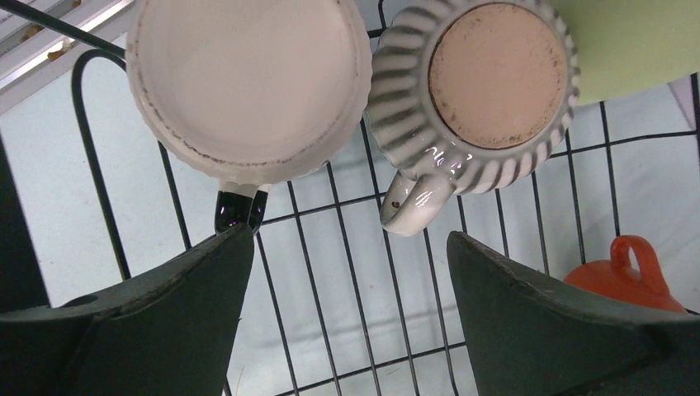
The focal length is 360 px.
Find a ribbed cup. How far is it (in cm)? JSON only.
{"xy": [478, 91], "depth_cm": 14.4}
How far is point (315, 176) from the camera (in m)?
0.245
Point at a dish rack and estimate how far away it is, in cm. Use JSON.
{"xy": [330, 247], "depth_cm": 25.1}
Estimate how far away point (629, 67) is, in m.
0.168
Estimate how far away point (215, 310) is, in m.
0.112
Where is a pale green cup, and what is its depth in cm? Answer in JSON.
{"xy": [636, 42], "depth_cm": 15.5}
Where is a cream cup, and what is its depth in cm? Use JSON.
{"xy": [247, 82], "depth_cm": 11.8}
